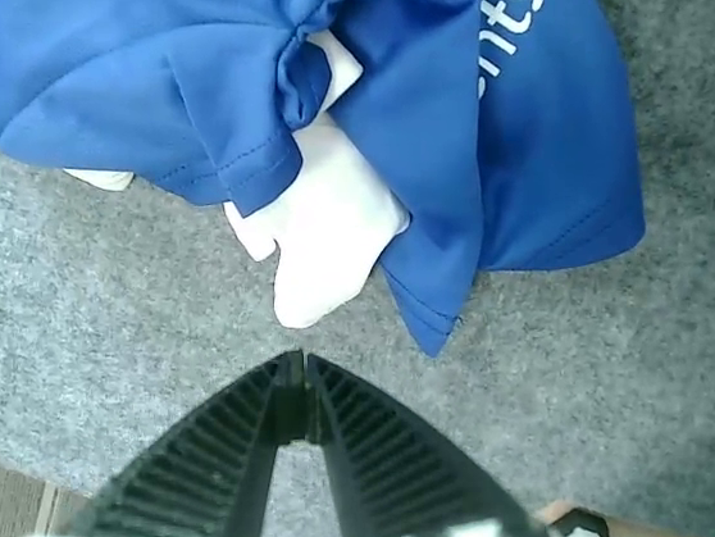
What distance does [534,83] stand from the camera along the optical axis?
19.5cm

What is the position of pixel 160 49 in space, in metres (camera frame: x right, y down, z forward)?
(-0.052, -0.057, 0.150)

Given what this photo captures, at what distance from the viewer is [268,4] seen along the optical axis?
15.1 centimetres

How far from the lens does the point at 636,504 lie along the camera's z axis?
0.247 meters

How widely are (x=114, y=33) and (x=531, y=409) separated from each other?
0.207m

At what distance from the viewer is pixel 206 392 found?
26.6cm

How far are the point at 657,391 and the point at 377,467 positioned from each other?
0.188 meters

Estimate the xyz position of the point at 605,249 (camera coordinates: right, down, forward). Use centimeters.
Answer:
(8.2, -0.6, 19.5)

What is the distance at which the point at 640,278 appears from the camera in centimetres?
23.3

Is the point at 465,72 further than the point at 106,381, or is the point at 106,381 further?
the point at 106,381

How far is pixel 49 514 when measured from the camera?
3.647 ft

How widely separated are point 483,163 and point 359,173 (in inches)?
1.81

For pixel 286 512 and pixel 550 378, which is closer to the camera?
pixel 550 378

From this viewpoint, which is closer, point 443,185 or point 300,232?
point 443,185

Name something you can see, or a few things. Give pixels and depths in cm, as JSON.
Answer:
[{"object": "blue shirt", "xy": [186, 74], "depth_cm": 15.0}, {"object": "white shirt", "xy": [320, 235], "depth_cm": 20.6}]

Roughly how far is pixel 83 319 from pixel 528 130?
0.211 m

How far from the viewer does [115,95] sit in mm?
159

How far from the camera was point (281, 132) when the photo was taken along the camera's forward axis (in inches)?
6.07
